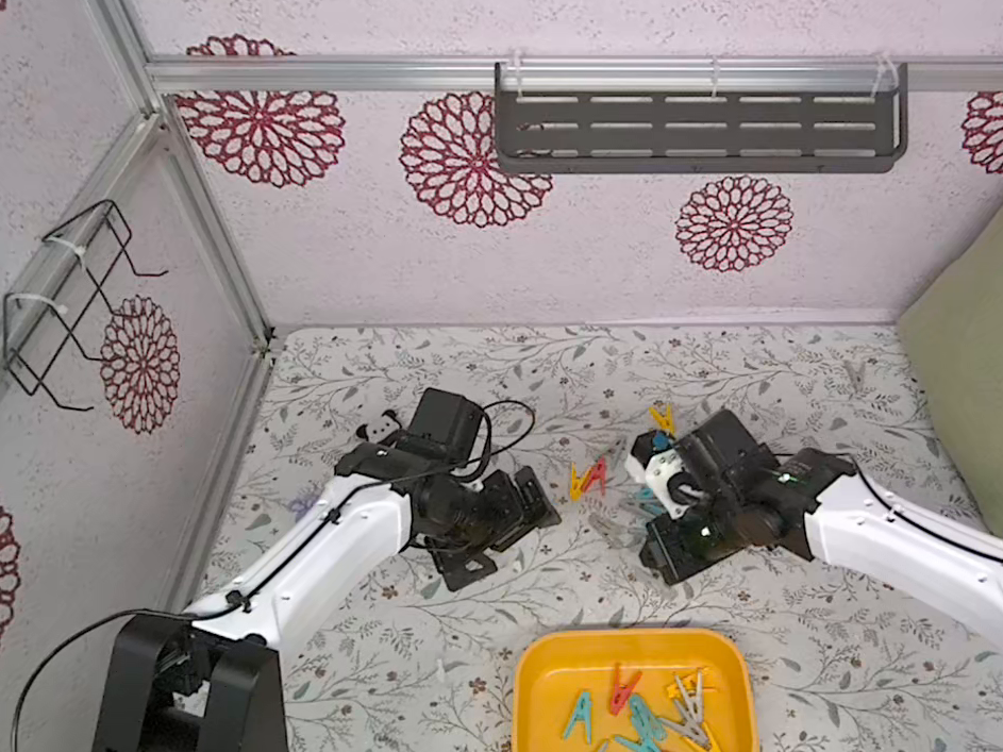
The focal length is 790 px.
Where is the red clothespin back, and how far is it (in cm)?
(624, 688), 87.3 cm
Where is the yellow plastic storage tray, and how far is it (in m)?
(597, 713), 0.861 m
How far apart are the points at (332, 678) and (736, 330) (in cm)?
75.4
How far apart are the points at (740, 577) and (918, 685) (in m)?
0.228
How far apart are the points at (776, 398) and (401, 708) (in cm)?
65.5
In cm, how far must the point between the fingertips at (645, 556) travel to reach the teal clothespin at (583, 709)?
17.7
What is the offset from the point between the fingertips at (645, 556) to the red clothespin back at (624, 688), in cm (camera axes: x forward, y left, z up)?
1.0, 2.2, -14.8
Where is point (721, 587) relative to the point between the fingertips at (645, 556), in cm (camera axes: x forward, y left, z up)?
10.4, -10.0, -5.8
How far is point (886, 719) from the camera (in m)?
0.863
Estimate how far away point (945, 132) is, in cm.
104.3
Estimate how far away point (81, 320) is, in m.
0.803
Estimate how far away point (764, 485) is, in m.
0.636
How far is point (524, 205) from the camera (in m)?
1.123
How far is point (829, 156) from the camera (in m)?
0.956
